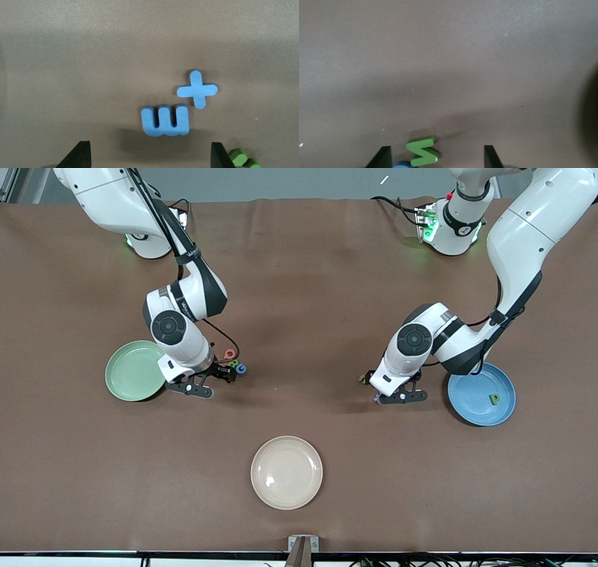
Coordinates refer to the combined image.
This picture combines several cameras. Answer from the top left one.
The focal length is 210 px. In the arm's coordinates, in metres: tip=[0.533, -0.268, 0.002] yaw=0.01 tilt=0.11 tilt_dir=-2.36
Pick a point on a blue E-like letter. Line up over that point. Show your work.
Blue E-like letter: pixel (166, 120)
Spot straight below the gripper: (152, 148)
Gap right in the picture ~ 0.012 m
Gap up in the picture ~ 0.028 m
Picture right, in the arm's axes = (cos(yaw), sin(yaw)) = (cos(0.01), sin(0.01)) = (1.000, 0.010)
Picture up, in the arm's axes = (-sin(yaw), cos(yaw)) = (-0.010, 1.000)
Move = gap right * picture right + gap up * picture up = 0.012 * (1.000, 0.010) + 0.028 * (-0.010, 1.000) = (0.012, 0.028) m
Goal = tip + move = (0.533, -0.268) + (0.012, 0.028) = (0.545, -0.240) m
Length of the move = sqrt(0.012**2 + 0.028**2) = 0.030 m
Already lined up (within 0.02 m)? 0.030 >= 0.02, so no
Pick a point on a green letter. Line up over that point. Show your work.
Green letter: pixel (245, 159)
Spot straight below the gripper: (152, 148)
Gap right in the picture ~ 0.075 m
Gap up in the picture ~ -0.005 m
Picture right, in the arm's axes = (cos(yaw), sin(yaw)) = (cos(0.01), sin(0.01)) = (1.000, 0.010)
Picture up, in the arm's axes = (-sin(yaw), cos(yaw)) = (-0.010, 1.000)
Move = gap right * picture right + gap up * picture up = 0.075 * (1.000, 0.010) + (-0.005) * (-0.010, 1.000) = (0.075, -0.004) m
Goal = tip + move = (0.533, -0.268) + (0.075, -0.004) = (0.608, -0.272) m
Length of the move = sqrt(0.075**2 + (-0.004)**2) = 0.075 m
Already lined up (within 0.02 m)? 0.075 >= 0.02, so no
